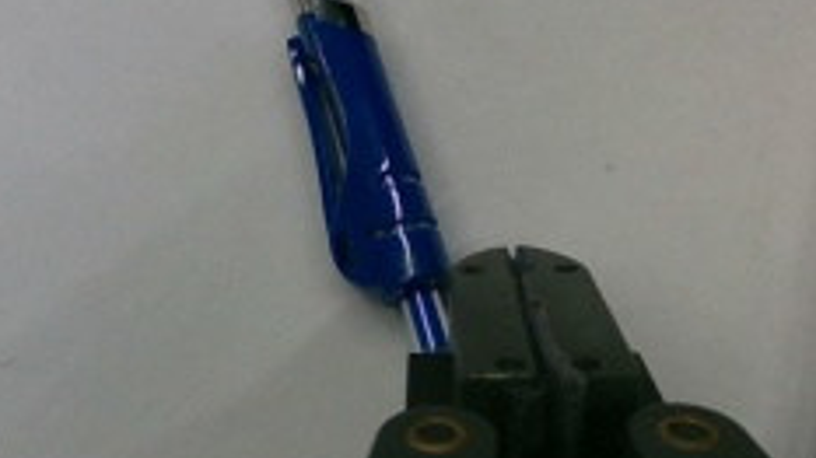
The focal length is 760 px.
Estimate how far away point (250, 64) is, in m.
0.134
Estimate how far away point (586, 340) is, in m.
0.080
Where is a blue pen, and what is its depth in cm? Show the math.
Position in the image: (365, 173)
Endpoints: (302, 108), (388, 79)
Span in pixels = √((388 - 302)² + (108 - 79)²) = 91 px
Physical span ≈ 1.5 cm
Distance = focal length × physical span / span in pixels = 760 × 1.5 / 91 = 12.5 cm
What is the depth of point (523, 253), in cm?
11.1
